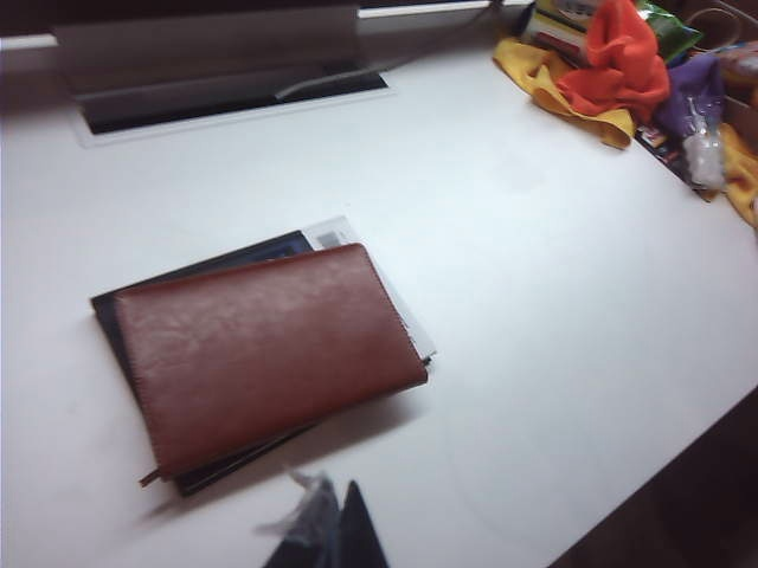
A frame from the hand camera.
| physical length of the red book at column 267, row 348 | 8.7 inches |
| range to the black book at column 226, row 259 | 19.5 inches |
